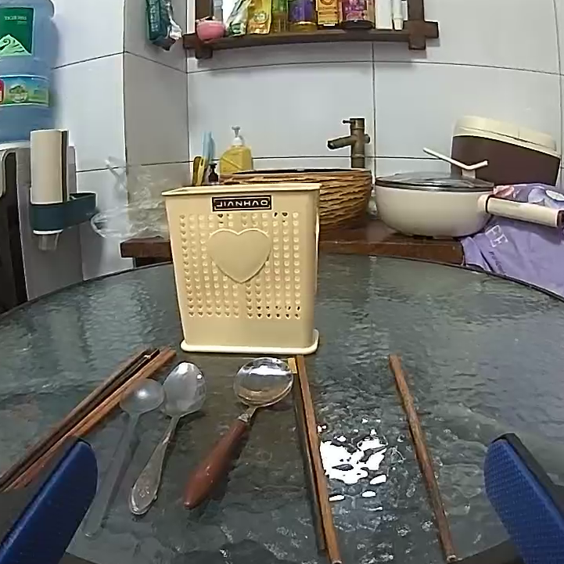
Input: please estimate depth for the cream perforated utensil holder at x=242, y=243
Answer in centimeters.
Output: About 43.1 cm.
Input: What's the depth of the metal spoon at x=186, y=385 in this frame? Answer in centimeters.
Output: About 36.1 cm from the camera.
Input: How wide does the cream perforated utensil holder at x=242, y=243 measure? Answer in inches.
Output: My estimate is 5.2 in.
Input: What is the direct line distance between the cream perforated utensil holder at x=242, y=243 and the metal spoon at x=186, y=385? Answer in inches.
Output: Roughly 5.5 in in a straight line.
